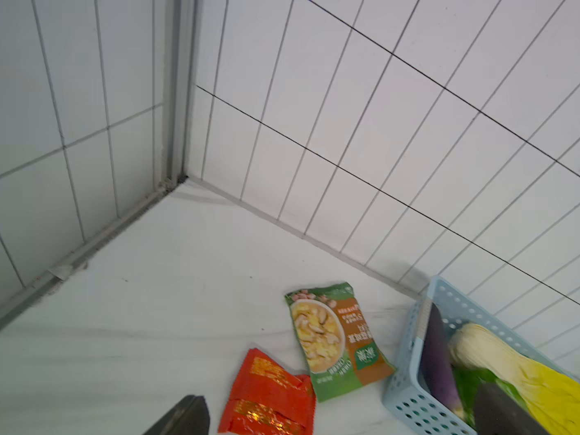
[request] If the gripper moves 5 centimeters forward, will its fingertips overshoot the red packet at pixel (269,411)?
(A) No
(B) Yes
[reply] A
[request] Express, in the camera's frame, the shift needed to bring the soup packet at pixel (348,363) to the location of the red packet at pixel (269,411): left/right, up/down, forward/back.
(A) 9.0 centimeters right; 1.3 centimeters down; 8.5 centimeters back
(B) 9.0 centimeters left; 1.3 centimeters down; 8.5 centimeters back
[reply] B
